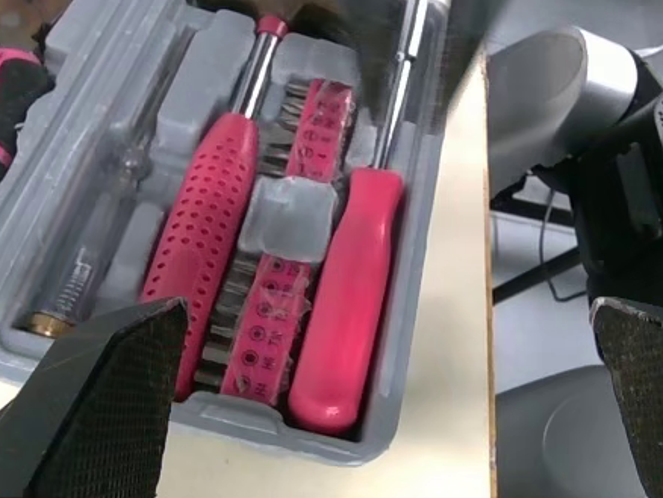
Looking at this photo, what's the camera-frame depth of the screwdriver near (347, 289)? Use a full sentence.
The camera is separated from the screwdriver near (347, 289) by 7.1 inches.
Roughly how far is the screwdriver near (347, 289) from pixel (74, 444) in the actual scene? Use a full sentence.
The vector from the screwdriver near (347, 289) to pixel (74, 444) has a length of 4.9 inches.
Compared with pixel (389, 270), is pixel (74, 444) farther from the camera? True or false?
False.
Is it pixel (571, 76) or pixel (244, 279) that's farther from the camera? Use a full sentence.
Comparing pixel (244, 279) and pixel (571, 76), the more distant object is pixel (571, 76).
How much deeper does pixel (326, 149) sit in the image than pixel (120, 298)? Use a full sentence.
How much farther pixel (326, 149) is than pixel (120, 298) from the camera: 1.3 inches.
